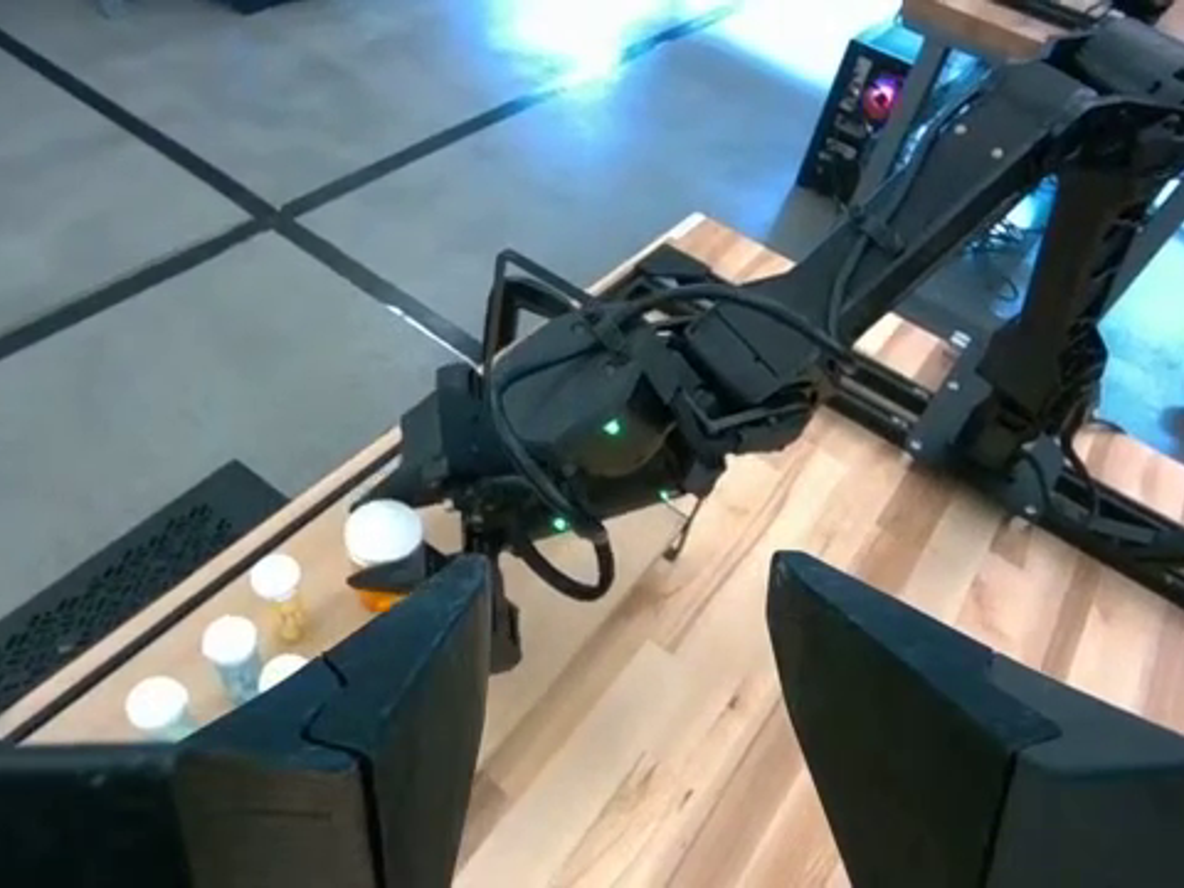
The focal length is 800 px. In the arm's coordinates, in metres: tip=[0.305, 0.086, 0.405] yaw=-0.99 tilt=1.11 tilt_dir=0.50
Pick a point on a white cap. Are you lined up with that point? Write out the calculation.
White cap: pixel (386, 521)
Going straight down, the gripper lands: below the picture
Error right in the picture ≈ -0.064 m
Error up in the picture ≈ 0.231 m
Picture right, in the arm's axes = (cos(yaw), sin(yaw)) = (cos(-0.99), sin(-0.99)) = (0.549, -0.836)
Picture up, in the arm's axes = (-sin(yaw), cos(yaw)) = (0.836, 0.549)
Move = error right × picture right + error up × picture up = -0.064 × (0.549, -0.836) + 0.231 × (0.836, 0.549) = (0.158, 0.180) m
Target = tip + move = (0.305, 0.086) + (0.158, 0.180) = (0.463, 0.266) m
Distance to move = √(0.158² + 0.180²) = 0.240 m
Lined up (within 0.02 m)? 0.240 ≥ 0.02, so no
